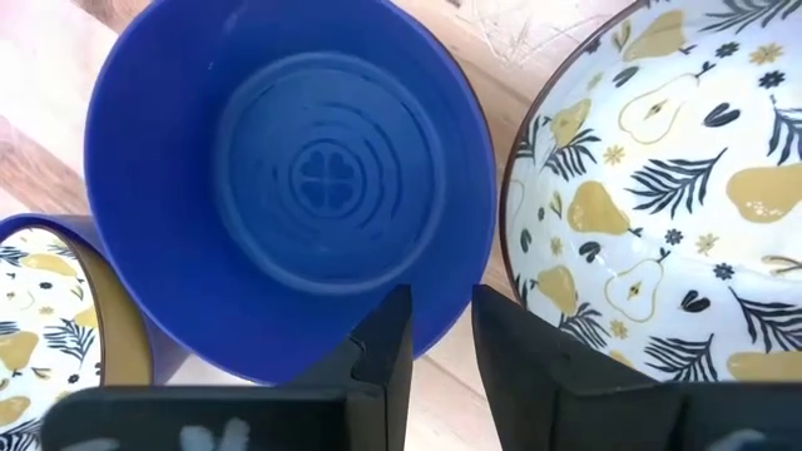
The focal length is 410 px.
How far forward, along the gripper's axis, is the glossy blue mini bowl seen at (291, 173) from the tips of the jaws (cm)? 5.7 centimetres.
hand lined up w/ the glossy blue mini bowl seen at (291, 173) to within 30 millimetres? no
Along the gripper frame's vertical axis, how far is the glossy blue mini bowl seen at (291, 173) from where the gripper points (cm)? The gripper should go 2.1 centimetres up.
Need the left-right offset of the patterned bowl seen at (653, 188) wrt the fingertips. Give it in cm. Should be 7.9 centimetres right.
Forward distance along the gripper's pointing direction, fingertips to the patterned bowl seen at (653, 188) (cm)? Around 4.5 centimetres forward.
